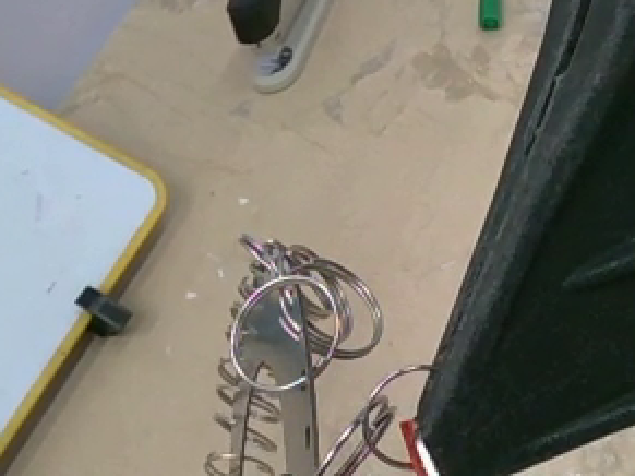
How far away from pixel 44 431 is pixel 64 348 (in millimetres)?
50

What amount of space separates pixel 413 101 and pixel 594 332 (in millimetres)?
434

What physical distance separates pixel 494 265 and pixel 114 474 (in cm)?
38.1

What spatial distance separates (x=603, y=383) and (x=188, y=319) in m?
0.40

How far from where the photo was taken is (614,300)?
11.5 cm

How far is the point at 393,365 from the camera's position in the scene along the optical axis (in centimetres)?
42.7

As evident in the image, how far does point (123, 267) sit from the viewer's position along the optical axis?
520mm

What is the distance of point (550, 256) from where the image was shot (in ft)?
0.37

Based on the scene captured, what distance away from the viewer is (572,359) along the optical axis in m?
0.12

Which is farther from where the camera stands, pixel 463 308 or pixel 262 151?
pixel 262 151

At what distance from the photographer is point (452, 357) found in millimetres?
123

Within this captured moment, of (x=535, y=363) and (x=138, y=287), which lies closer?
(x=535, y=363)

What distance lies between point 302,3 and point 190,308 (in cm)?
24.0

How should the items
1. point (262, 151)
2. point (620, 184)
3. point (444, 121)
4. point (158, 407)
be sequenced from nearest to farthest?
point (620, 184), point (158, 407), point (444, 121), point (262, 151)

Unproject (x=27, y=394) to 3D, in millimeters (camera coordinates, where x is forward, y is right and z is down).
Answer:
(478, -163, 88)

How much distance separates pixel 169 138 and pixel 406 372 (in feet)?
0.91

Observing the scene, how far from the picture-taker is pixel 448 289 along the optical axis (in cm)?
44.4

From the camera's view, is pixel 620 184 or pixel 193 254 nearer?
pixel 620 184

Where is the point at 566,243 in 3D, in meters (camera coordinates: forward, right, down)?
(0.113, 0.033, 0.001)

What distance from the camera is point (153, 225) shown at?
1.747 feet

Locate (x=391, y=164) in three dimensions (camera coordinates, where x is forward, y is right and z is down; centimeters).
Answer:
(51.4, 4.4, -4.2)

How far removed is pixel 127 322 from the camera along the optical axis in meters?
0.49

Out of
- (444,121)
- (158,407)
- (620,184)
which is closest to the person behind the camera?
(620,184)
